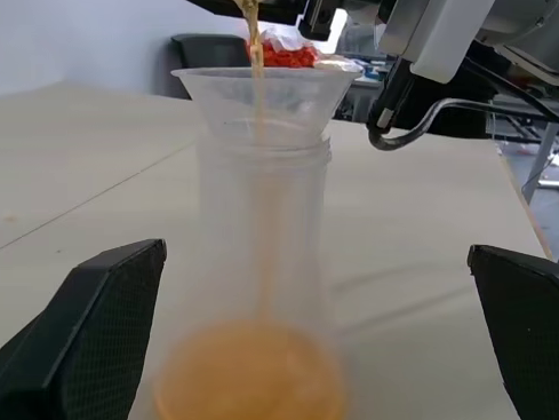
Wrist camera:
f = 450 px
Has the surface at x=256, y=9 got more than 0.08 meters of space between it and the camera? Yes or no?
yes

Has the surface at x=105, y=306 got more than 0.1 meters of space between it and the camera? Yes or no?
no

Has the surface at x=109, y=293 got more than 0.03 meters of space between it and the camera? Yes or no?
yes

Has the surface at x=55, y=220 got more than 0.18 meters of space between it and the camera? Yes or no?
yes

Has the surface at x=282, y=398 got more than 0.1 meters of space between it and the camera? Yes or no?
yes

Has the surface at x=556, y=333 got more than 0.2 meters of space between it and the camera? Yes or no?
no

